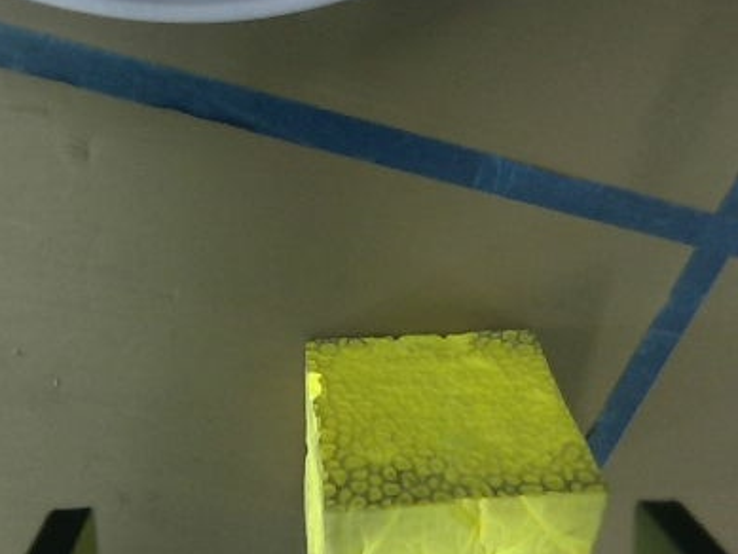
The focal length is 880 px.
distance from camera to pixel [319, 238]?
about 213 mm

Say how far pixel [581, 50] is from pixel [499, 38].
about 19 mm

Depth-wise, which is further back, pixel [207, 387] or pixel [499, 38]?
pixel [207, 387]

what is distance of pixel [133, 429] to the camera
about 237 mm

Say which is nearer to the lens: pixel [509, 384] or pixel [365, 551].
pixel [365, 551]

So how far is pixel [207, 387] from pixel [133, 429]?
about 24 mm

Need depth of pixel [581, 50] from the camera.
about 197 mm

